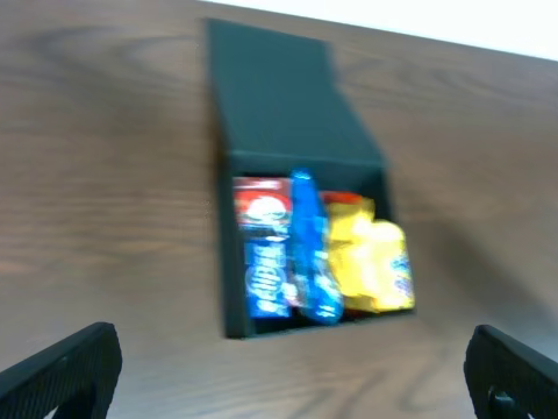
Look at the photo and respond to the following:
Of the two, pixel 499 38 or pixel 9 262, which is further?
pixel 499 38

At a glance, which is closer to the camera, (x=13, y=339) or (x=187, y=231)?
(x=13, y=339)

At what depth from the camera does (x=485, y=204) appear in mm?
630

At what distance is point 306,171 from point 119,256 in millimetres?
222

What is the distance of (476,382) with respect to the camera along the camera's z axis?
0.089 m

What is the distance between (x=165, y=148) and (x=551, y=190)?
718mm

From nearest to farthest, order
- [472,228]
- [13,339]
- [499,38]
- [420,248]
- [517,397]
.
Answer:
1. [517,397]
2. [13,339]
3. [420,248]
4. [472,228]
5. [499,38]

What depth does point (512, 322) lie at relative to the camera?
57.5cm

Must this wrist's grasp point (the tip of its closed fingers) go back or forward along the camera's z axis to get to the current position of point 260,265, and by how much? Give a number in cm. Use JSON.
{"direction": "forward", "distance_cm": 27.3}

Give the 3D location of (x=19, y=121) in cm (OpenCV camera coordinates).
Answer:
(-26.8, -9.0, 39.3)

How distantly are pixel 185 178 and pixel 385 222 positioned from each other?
234 millimetres

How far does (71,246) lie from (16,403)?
354mm

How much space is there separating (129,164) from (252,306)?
0.689ft

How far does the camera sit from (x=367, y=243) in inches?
15.49

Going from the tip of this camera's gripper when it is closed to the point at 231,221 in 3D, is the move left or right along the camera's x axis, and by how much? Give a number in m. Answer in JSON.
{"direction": "left", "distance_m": 0.050}

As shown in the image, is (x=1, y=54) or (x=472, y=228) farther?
(x=472, y=228)

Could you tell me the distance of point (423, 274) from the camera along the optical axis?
21.11 inches

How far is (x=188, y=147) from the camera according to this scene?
0.456m

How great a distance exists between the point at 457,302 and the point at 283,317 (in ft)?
1.019

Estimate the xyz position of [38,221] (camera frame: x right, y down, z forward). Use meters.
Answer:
(-0.235, 0.012, 0.374)

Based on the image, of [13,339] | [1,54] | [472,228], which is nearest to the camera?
[13,339]

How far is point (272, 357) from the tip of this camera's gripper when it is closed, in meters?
0.352

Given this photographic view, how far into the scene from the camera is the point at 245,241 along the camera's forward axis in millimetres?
371

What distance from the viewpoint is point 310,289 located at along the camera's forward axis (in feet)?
1.290

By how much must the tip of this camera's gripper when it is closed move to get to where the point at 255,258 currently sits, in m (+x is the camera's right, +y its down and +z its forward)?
(-0.025, 0.014, 0.274)

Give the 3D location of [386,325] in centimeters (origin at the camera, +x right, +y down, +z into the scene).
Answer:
(14.1, 15.1, 48.8)

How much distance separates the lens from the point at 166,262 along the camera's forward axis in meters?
0.409
